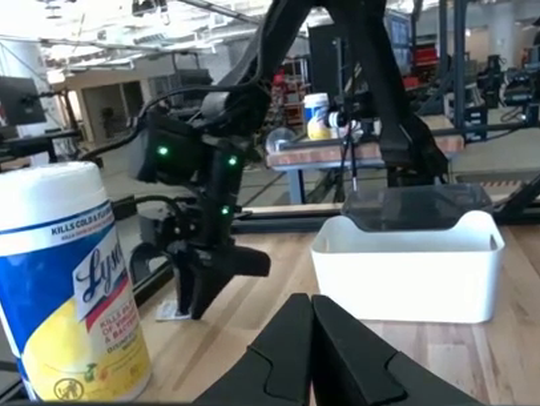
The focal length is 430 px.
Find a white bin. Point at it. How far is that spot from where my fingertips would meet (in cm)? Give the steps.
Where the fingertips would meet: at (316, 319), depth ~ 11.0 cm
White bin: at (397, 274), depth ~ 42.9 cm
Forward = object depth - fingertip depth = 42.9 - 11.0 = 31.9 cm
Right of the fingertips ~ 10.9 cm
Down from the fingertips ~ 1.2 cm
Straight-line distance = sqrt(forward**2 + right**2 + down**2) = sqrt(31.9**2 + 10.9**2 + 1.2**2) = 33.7 cm
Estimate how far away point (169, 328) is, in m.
0.512
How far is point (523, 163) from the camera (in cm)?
308.0
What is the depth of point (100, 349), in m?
0.358
